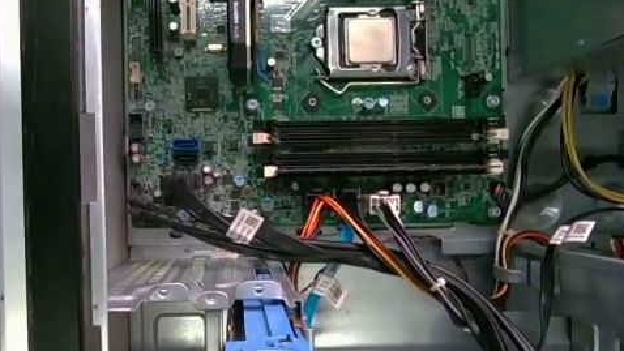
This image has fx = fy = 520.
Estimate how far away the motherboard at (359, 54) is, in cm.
34.2
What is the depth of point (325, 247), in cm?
28.3
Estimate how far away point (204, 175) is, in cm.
33.5
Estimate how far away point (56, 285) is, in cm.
17.9
